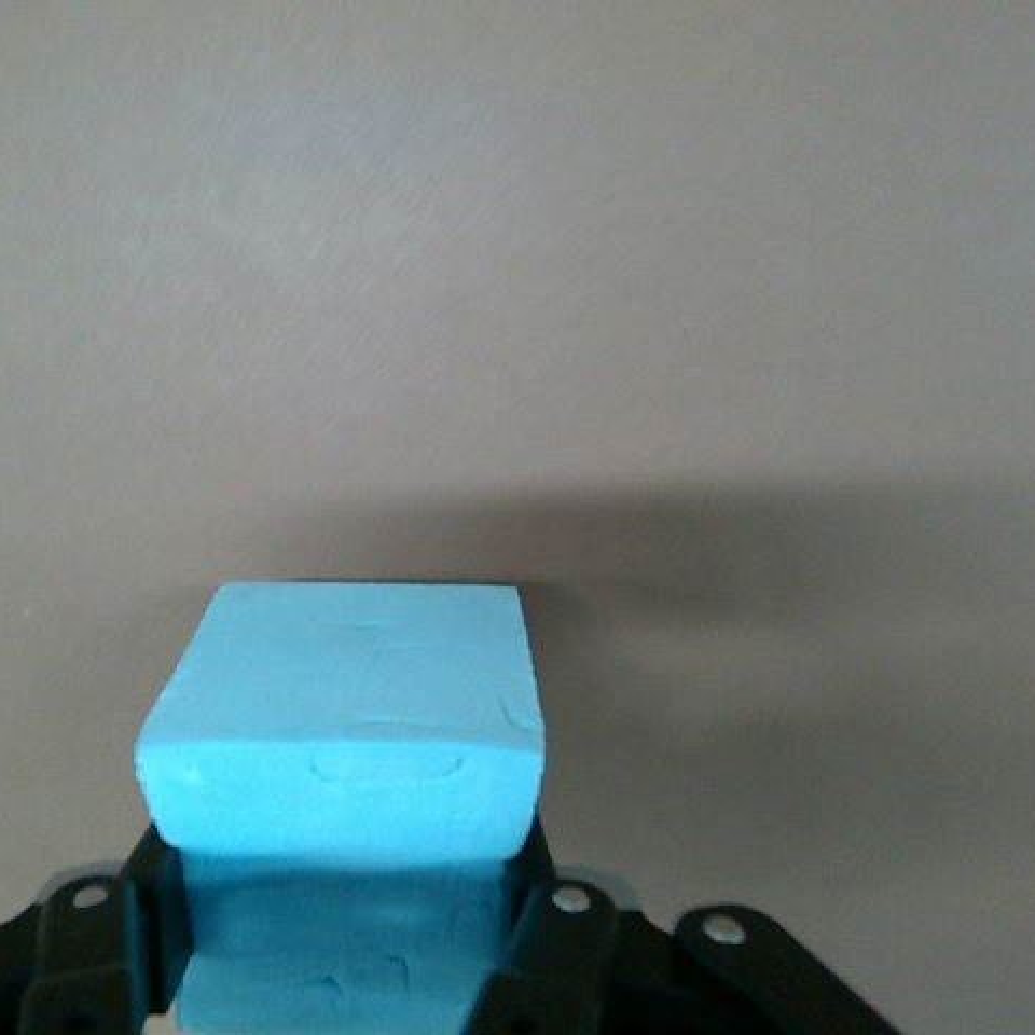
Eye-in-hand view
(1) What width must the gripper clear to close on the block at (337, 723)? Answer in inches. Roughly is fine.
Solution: The block at (337, 723) measures 2 in across.
